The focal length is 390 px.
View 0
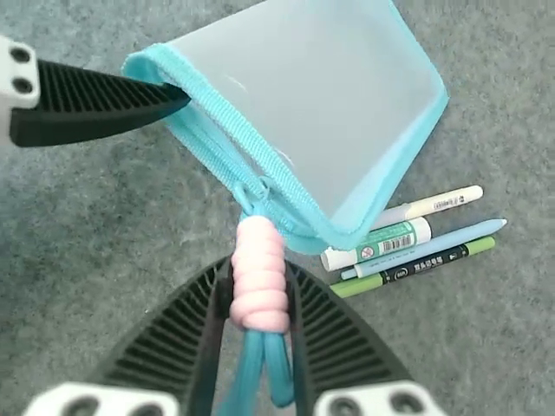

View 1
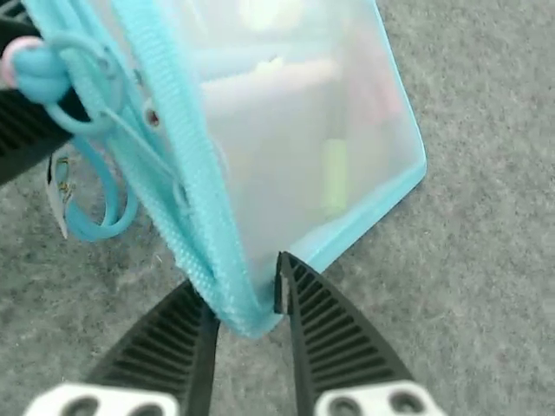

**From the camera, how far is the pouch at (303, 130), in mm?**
195 millimetres

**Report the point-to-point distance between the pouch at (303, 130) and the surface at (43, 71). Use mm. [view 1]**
120 millimetres

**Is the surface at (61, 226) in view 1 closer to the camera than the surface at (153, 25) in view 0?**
Yep

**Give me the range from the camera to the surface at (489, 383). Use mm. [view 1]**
241 millimetres

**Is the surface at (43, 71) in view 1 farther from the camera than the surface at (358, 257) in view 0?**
Nope

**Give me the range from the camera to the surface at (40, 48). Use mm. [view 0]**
265 millimetres

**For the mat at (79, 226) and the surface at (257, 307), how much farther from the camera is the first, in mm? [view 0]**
146 millimetres

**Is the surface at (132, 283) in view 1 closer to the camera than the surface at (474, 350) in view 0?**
Yep

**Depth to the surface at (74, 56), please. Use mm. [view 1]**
99 millimetres

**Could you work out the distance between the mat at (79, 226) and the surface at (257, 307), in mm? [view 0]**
196 millimetres

